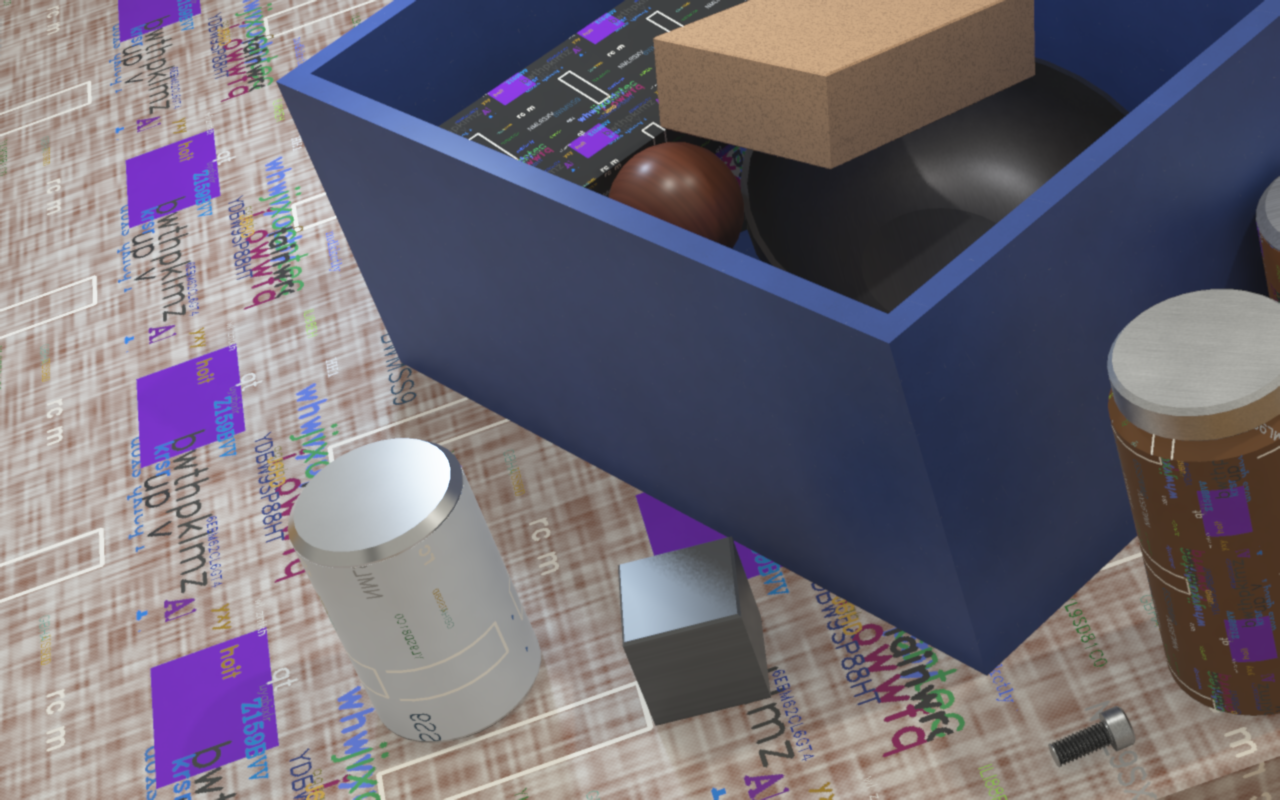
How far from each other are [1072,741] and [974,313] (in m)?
0.16

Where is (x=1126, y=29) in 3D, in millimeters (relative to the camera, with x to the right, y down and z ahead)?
(222, -169, 1180)

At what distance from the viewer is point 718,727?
103.2 centimetres

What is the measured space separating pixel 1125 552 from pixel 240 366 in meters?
0.50

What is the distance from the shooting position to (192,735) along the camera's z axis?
44.10 inches

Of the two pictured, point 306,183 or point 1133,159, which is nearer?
point 1133,159

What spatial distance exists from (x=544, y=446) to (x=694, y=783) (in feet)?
0.79

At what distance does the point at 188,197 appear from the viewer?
148.0 centimetres

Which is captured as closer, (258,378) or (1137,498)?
(1137,498)

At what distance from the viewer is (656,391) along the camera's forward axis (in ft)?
3.55

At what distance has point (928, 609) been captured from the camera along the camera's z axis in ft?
3.33

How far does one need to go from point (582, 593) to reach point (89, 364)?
0.38 metres

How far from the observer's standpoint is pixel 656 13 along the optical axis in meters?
1.23

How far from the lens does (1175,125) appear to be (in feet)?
3.20

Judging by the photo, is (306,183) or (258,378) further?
(306,183)

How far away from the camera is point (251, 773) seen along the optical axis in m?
1.09

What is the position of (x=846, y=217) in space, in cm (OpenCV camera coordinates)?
(9.6, -8.5, 120.5)
